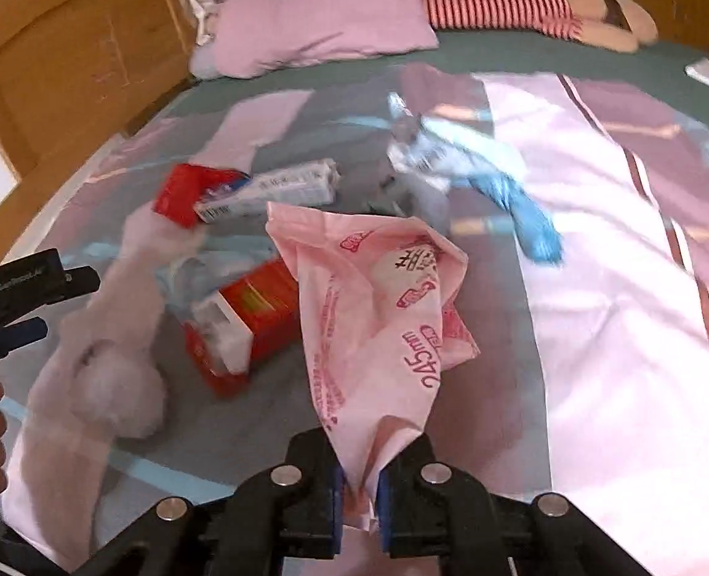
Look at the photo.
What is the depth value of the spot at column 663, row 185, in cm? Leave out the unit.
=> 27
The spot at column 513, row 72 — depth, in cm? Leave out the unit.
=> 52
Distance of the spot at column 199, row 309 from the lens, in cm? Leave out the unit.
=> 24
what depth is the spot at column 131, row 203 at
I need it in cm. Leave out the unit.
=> 43
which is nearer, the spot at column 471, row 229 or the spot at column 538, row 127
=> spot at column 471, row 229
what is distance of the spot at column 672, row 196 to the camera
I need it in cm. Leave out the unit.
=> 26
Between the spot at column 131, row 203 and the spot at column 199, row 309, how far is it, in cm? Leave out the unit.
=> 30
